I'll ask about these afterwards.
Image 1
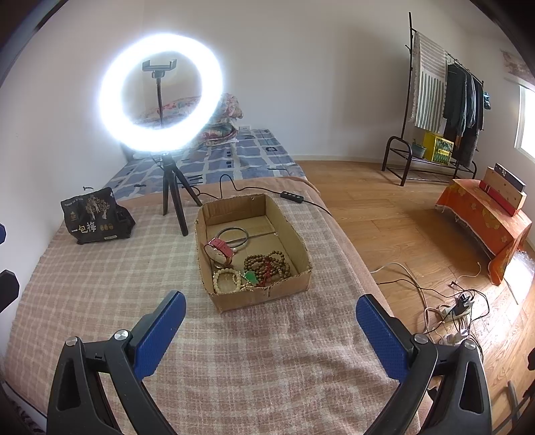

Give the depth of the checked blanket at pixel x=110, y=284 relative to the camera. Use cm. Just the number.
34.3

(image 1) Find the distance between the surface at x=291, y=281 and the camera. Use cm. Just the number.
30.0

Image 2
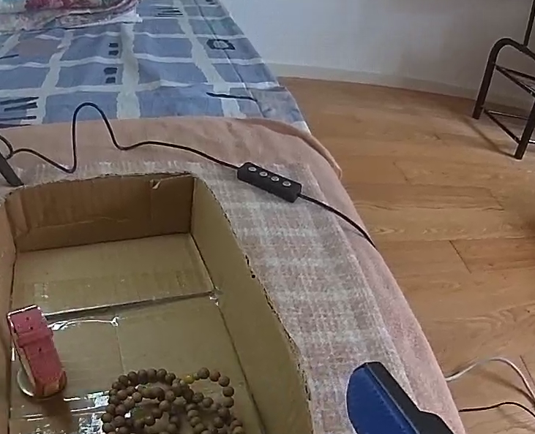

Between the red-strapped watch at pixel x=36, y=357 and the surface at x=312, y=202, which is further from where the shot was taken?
surface at x=312, y=202

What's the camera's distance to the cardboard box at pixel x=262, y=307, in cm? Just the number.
26.7

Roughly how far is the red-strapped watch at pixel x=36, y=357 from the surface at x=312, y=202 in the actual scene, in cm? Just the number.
31.6

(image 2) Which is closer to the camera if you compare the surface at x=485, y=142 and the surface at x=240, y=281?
surface at x=240, y=281

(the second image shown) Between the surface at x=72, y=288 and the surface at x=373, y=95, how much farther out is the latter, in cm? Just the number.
141.2

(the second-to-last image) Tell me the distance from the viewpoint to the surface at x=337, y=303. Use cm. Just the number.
32.8

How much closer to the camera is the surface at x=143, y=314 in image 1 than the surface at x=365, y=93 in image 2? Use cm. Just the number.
143.3

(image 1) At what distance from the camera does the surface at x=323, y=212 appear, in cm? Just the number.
56.1

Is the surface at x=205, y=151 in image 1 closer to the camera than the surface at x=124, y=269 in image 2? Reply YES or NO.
NO

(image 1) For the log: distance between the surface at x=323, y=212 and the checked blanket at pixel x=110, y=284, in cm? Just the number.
57.4

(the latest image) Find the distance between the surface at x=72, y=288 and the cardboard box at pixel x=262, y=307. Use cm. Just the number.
15.2

